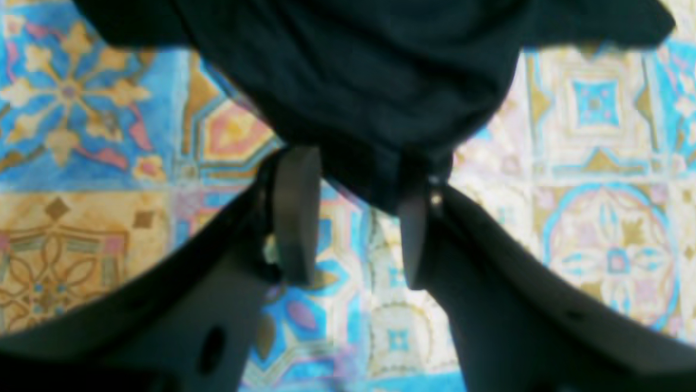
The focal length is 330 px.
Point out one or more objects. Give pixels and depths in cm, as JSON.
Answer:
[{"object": "black t-shirt", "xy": [352, 65], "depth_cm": 15.3}]

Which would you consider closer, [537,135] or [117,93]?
[117,93]

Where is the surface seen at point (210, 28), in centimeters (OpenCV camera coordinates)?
(-6.1, -7.5, 14.5)

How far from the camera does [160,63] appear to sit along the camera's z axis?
0.14 metres

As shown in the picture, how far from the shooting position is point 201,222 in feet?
0.45

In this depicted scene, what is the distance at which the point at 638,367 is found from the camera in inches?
1.65

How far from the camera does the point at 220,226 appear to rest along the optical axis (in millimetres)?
81

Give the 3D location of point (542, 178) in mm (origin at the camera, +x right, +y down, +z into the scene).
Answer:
(99, -9, 164)

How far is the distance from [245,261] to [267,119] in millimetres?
83

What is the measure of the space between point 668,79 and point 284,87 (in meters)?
0.22

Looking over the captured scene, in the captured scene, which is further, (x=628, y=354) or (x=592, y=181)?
(x=592, y=181)

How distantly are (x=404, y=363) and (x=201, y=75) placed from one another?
0.16 metres

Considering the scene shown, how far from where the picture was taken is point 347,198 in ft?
0.49

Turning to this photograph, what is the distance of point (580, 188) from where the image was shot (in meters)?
0.17

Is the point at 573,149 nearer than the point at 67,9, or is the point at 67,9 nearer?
the point at 67,9

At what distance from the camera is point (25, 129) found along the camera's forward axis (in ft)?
0.43

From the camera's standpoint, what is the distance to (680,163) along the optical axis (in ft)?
0.59

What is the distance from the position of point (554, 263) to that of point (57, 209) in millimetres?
222
